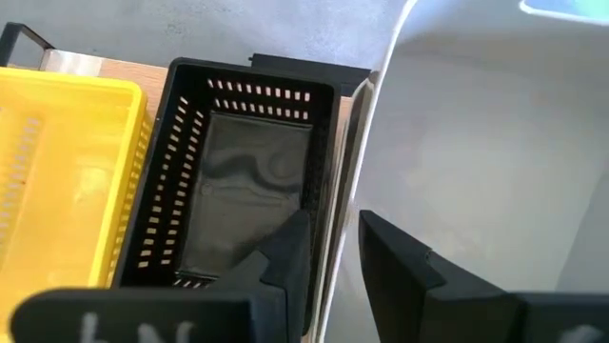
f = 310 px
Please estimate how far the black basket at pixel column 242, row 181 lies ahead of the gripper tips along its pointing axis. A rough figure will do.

The black basket at pixel column 242, row 181: 0.13 m.

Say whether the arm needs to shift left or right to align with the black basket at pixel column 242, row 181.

Left for the black basket at pixel column 242, row 181.

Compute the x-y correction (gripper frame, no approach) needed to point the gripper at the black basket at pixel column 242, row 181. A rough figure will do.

Go 0.06 m left and 0.04 m down.

